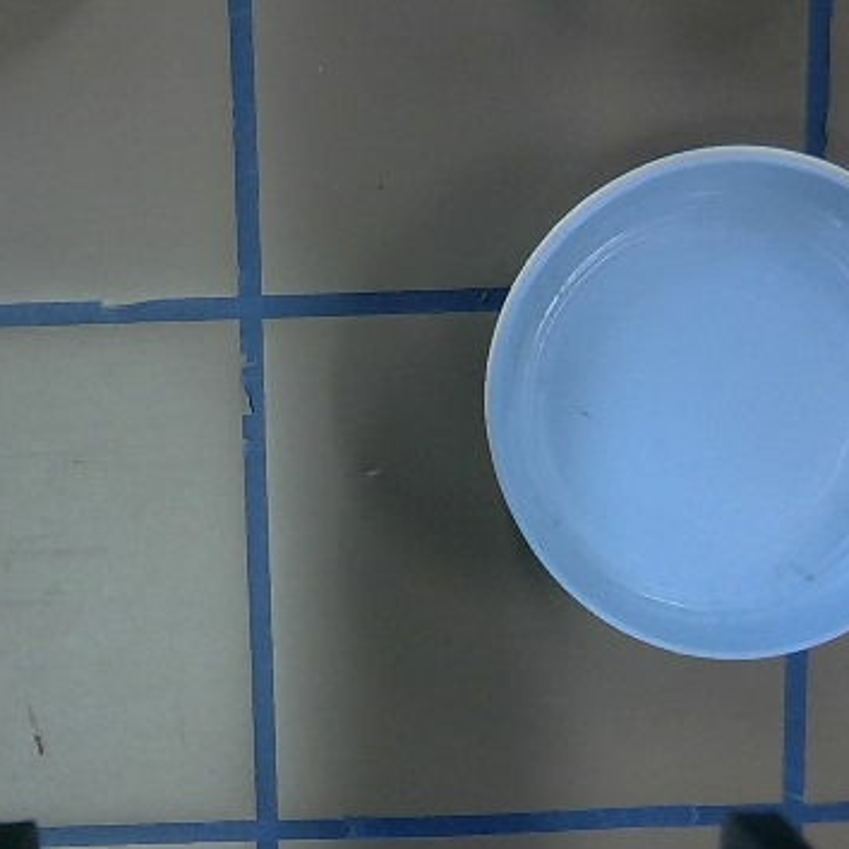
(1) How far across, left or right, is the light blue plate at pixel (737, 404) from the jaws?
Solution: 176 millimetres to the right.
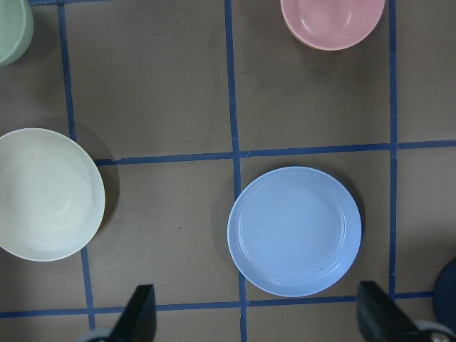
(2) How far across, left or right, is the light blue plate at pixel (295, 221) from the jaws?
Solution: 87 millimetres to the right.
